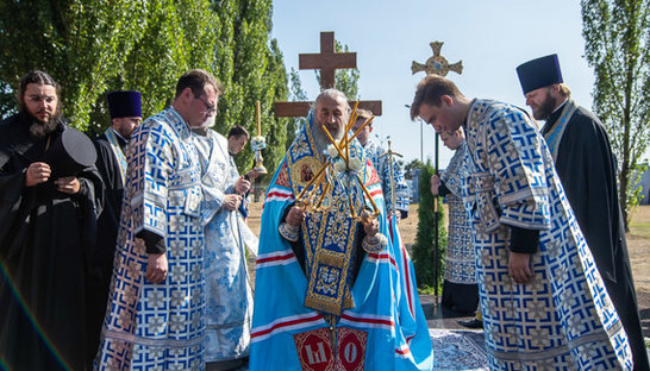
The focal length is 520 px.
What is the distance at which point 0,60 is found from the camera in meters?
12.6

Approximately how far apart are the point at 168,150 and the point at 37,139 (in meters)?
0.91

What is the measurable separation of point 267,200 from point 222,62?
15615mm

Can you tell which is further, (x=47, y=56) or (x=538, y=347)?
(x=47, y=56)

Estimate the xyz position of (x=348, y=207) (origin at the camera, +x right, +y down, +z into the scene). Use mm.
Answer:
(175, 169, 3986)

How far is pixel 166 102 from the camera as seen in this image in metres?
15.4

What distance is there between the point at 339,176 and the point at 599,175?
5.78 ft

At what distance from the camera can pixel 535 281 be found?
2.96 metres

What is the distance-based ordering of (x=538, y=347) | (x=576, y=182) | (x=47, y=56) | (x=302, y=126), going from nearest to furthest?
(x=538, y=347) → (x=576, y=182) → (x=302, y=126) → (x=47, y=56)

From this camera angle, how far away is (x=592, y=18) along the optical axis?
16.0m

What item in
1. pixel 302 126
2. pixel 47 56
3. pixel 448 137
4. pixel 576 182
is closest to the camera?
pixel 576 182

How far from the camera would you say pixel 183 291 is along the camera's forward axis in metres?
3.38

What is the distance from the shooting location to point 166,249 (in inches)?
129

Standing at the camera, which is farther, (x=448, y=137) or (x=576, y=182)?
(x=448, y=137)

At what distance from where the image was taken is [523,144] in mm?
2940

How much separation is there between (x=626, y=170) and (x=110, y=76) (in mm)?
14763

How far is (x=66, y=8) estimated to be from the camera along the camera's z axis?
12.0 metres

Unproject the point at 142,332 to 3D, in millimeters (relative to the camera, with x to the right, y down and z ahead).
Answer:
(-1152, 926, 3219)

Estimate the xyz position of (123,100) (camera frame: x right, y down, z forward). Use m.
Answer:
(-2.00, -0.84, 5.07)

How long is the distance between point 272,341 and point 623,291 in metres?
2.40

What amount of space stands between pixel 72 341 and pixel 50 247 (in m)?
0.62

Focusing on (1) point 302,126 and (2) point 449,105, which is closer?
(2) point 449,105

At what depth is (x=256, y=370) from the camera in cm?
378
